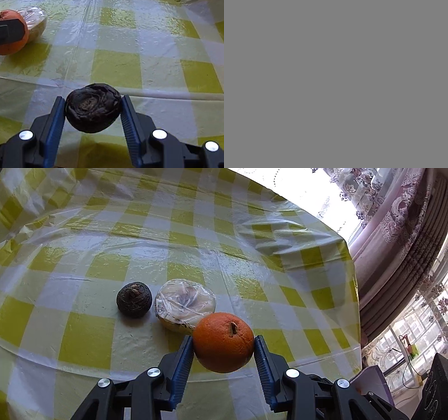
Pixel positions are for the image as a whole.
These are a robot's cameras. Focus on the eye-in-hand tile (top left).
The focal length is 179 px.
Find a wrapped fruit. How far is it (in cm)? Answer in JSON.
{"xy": [36, 21], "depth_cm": 21.1}
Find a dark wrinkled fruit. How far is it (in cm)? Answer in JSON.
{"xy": [93, 110], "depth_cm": 11.1}
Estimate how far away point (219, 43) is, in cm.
25.5
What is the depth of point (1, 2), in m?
0.32
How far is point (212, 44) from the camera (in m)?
0.25
